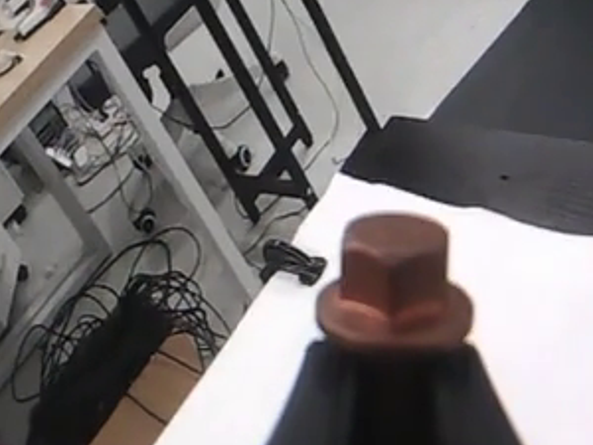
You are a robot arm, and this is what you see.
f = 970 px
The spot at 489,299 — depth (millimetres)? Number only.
536
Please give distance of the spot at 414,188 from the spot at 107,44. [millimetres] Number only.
923
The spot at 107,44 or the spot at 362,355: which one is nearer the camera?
spot at 362,355
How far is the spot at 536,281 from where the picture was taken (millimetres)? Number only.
524
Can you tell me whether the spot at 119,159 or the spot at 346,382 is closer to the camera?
spot at 346,382
